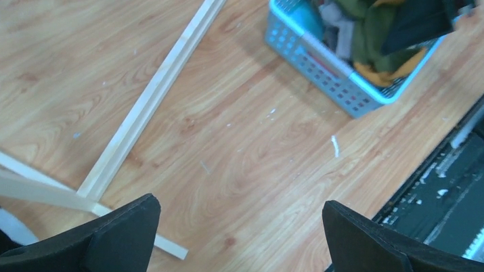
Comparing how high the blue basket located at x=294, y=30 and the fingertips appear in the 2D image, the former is higher.
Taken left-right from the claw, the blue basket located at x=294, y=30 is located 66 millimeters to the right.
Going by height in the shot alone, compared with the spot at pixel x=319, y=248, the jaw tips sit higher.
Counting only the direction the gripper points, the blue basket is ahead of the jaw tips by 292 millimeters.
